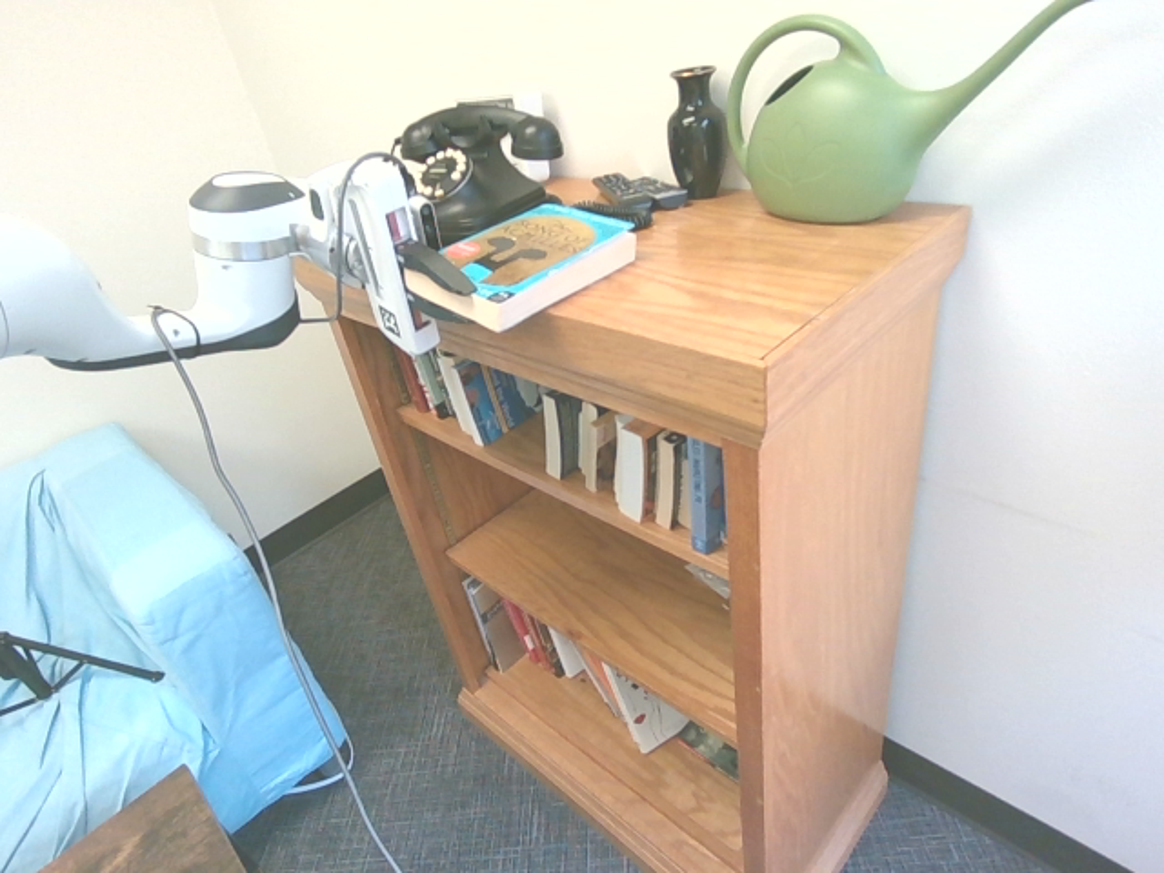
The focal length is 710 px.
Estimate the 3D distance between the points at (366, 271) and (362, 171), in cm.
11.6
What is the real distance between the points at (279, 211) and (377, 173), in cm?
14.4
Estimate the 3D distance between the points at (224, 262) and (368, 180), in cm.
19.0
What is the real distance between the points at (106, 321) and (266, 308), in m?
0.163
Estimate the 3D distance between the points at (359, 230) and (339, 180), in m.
0.055
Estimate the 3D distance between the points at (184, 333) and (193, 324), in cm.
1.8
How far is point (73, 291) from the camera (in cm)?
56.5
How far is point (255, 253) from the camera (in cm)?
71.1
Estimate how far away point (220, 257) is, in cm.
70.4
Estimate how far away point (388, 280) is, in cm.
70.7
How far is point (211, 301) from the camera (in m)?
0.733
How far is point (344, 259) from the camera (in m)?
0.724
